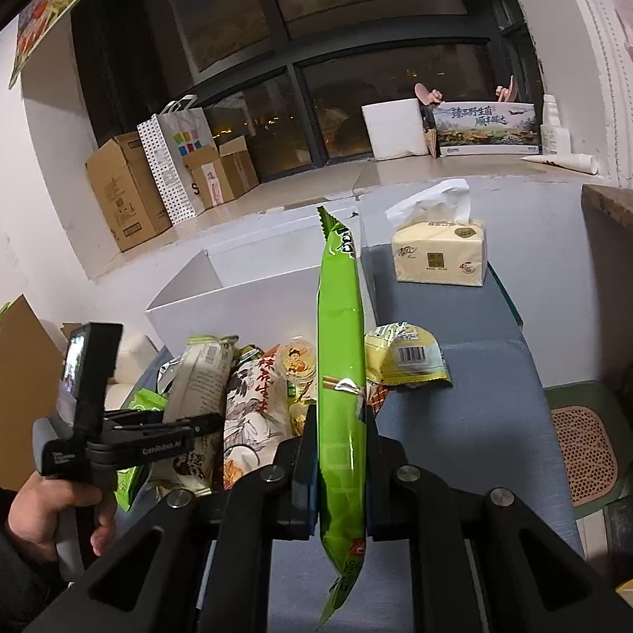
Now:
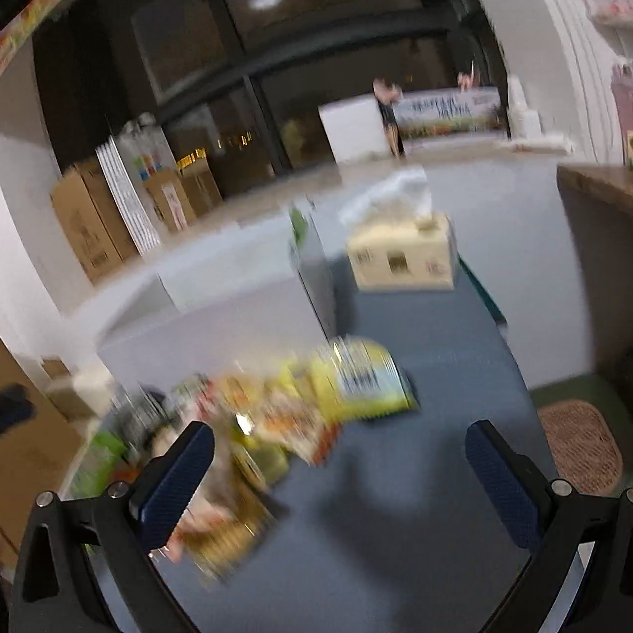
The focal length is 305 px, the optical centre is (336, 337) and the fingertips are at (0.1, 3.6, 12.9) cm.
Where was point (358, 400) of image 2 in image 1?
[408, 372]
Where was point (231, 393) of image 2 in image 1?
[289, 360]
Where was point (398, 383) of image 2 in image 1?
[441, 361]
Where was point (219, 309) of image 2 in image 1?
[269, 285]
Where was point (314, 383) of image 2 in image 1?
[369, 354]
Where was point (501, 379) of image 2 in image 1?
[520, 369]
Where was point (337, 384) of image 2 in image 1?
[395, 355]
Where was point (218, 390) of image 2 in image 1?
[278, 358]
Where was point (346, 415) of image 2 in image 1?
[395, 383]
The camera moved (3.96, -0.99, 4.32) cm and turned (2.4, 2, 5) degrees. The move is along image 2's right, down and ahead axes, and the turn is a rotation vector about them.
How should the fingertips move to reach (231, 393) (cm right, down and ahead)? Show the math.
Same point in image 1: (289, 360)
Lens distortion: too large to triangulate
Estimated depth ≈ 25.9 cm
Right of the camera ≈ -9.4 cm
Down from the camera ≈ 5.1 cm
Offset = (right, down, depth) − fingertips = (-9.4, 5.1, 25.9) − (0.1, 3.6, 12.9) = (-9.5, 1.5, 13.0) cm
Would closing now pinch that exact spot? no
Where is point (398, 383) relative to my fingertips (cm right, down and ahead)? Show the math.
Same point in image 1: (441, 361)
Lens distortion: too large to triangulate
Estimated depth ≈ 21.3 cm
Right of the camera = (x − centre x) × depth / focal length = (398 − 336) × 21.3 / 305 = 4.3 cm
Down from the camera = (y − centre y) × depth / focal length = (383 − 337) × 21.3 / 305 = 3.2 cm
Offset = (right, down, depth) − fingertips = (4.3, 3.2, 21.3) − (0.1, 3.6, 12.9) = (4.2, -0.4, 8.4) cm
Would closing now pinch that exact spot? no
